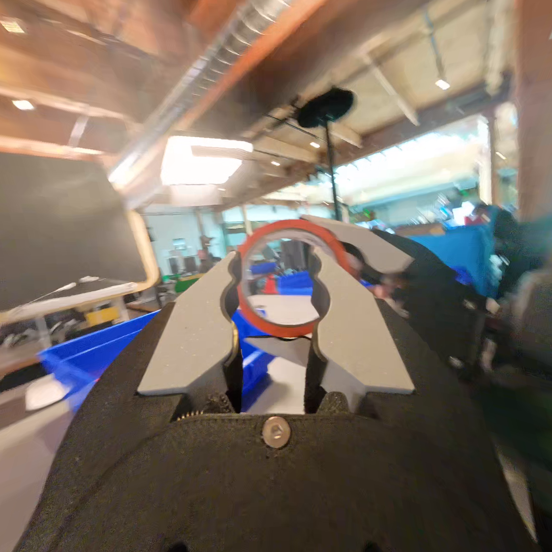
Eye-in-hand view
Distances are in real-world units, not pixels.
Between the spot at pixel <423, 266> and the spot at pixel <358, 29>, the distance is 243 cm.
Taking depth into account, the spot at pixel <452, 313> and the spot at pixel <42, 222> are 75 cm apart.
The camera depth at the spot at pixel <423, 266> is 17 cm.
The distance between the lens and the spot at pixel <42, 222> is 52 cm.
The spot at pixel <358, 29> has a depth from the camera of 171 cm.
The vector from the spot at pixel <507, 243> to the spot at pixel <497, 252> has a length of 9 cm.
